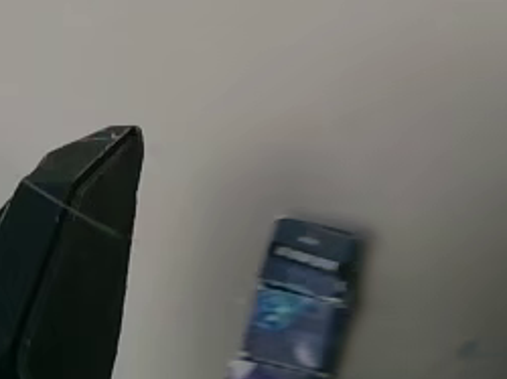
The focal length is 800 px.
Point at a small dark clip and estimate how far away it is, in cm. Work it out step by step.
Position in the image: (288, 329)
Edges: (245, 324), (341, 350)
Apparent size = sqrt((341 - 245)**2 + (350 - 324)**2) = 99 px
True size ~ 1.8 cm
Distance from the camera = focal length * true size / apparent size = 800 * 1.8 / 99 = 14.5 cm
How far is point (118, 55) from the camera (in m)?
0.18
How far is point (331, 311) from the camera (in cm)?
14.1
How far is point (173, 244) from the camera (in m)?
0.17
